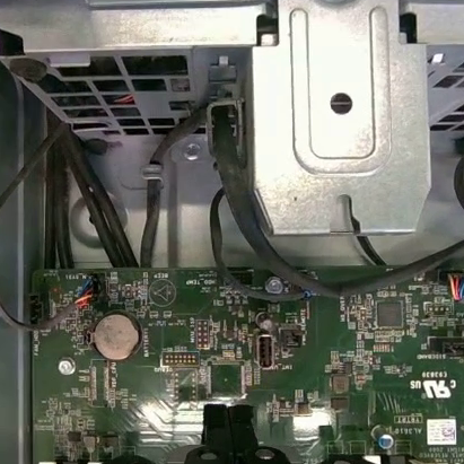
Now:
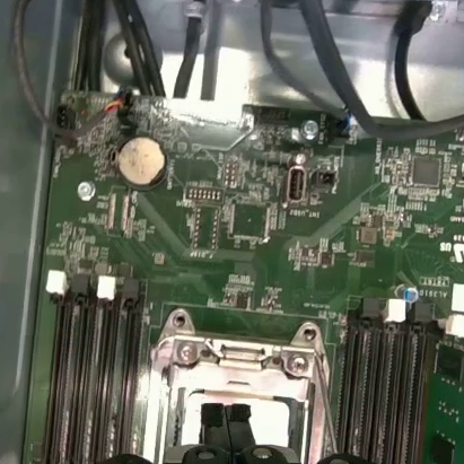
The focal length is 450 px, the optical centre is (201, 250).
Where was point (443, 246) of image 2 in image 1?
[413, 384]
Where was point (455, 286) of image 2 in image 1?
[428, 421]
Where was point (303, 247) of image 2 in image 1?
[279, 400]
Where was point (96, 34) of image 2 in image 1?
[60, 202]
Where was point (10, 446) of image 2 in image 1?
out of view
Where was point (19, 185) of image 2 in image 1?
[2, 386]
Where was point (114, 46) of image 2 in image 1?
[79, 212]
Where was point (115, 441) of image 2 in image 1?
out of view
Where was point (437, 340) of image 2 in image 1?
out of view
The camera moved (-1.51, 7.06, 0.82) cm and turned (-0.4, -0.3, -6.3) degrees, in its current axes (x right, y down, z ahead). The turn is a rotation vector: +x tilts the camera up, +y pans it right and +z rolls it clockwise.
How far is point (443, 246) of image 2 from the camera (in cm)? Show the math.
In image 1: (413, 384)
Lens distortion: small
With the camera's turn undone = (413, 384) rotated by (0.4, 0.3, 6.3) degrees = (400, 403)
Parallax in y = 403 - 246 = 157 px
Pixels from centre = 403 - 250 = 153 px
Depth = (focal length * move down - pixels from centre * move ahead) / parallax = (450 * 7.06 - 153 * 0.82) / 157 = (3177 - 125.46) / 157 = 3051.54 / 157 = 19.4 cm
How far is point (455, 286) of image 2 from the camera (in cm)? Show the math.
In image 1: (428, 421)
Lens distortion: small
With the camera's turn undone = (428, 421) rotated by (0.4, 0.3, 6.3) degrees = (410, 442)
Parallax in y = 442 - 286 = 156 px
Pixels from centre = 442 - 250 = 192 px
Depth = (focal length * move down - pixels from centre * move ahead) / parallax = (450 * 7.06 - 192 * 0.82) / 156 = (3177 - 157.44) / 156 = 3019.56 / 156 = 19.4 cm
